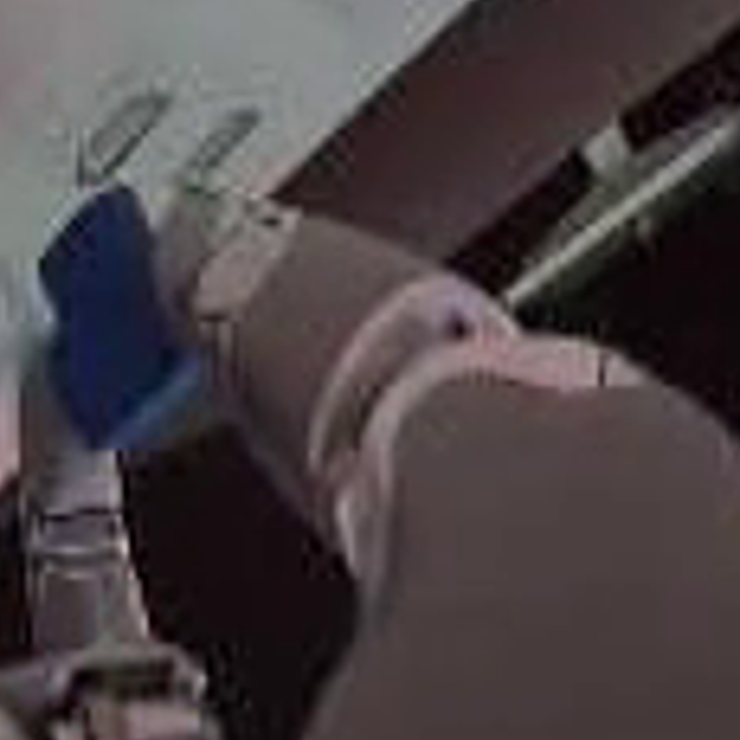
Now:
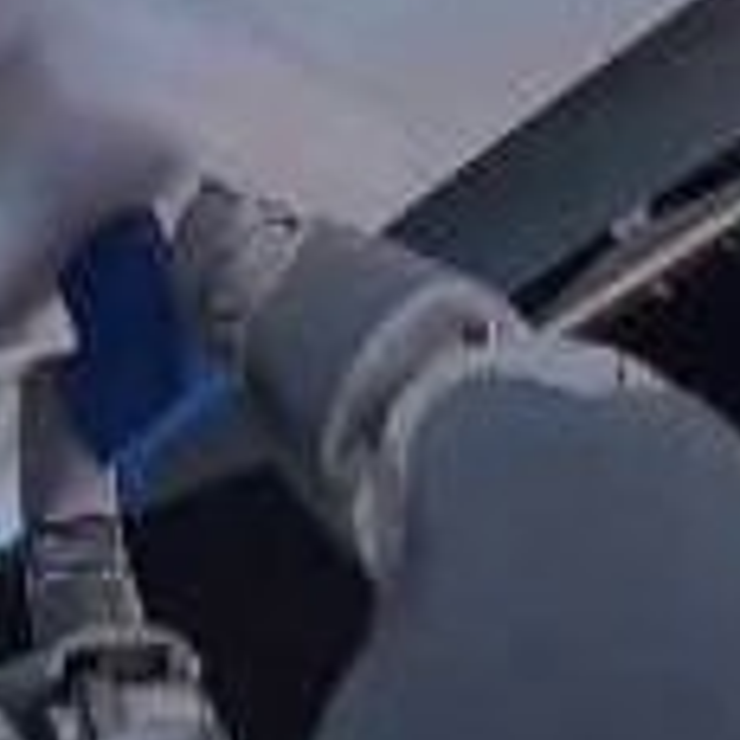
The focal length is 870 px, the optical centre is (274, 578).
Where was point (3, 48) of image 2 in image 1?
out of view
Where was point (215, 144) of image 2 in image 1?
[140, 31]
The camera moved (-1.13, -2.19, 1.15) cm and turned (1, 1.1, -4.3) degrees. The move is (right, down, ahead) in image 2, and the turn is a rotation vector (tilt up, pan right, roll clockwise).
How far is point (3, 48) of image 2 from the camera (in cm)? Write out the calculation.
Match in image 1: out of view, so can't triangulate
Estimated depth: about 8.6 cm
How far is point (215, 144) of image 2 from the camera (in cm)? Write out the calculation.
Match in image 1: (140, 31)
Lens distortion: too large to triangulate
Estimated depth: about 13.2 cm
